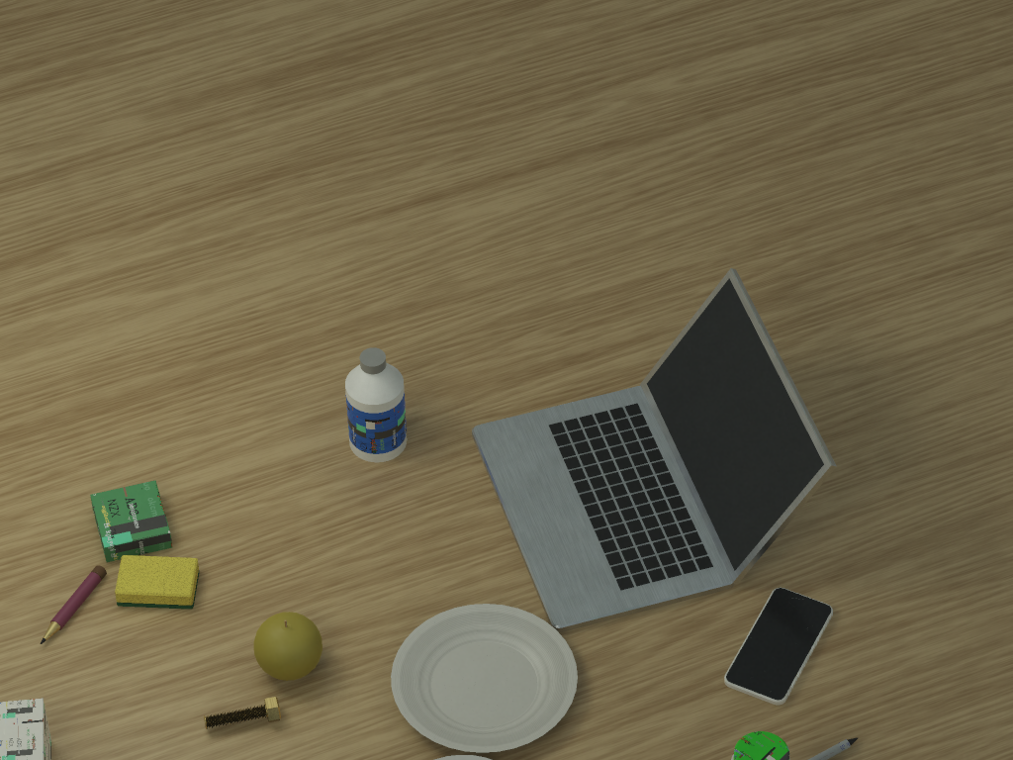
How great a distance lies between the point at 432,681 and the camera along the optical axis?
3590 mm

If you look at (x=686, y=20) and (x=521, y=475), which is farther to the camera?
(x=686, y=20)

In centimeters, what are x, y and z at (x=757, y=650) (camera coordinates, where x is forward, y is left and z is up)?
(360.7, -27.9, -30.1)

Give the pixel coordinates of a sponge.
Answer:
[156, 582]

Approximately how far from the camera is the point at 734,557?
3674 mm

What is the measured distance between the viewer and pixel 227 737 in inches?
139.63

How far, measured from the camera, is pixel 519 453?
3.80 m

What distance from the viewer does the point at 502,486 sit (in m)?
3.77

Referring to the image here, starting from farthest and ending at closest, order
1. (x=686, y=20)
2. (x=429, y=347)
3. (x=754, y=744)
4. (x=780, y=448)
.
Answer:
(x=686, y=20) > (x=429, y=347) > (x=780, y=448) > (x=754, y=744)

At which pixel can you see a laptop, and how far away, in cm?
(660, 472), 378.1 cm

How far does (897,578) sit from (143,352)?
0.96 meters

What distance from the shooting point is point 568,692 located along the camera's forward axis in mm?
3562

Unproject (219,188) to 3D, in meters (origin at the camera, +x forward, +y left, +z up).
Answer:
(4.132, 0.366, 0.244)

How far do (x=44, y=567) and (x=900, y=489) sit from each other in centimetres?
99.3

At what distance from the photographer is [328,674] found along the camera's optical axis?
11.822 ft

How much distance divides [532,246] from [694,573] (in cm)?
56.7

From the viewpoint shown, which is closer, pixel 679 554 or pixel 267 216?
pixel 679 554

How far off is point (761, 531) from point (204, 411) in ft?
2.29

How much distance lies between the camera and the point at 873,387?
388.4 centimetres
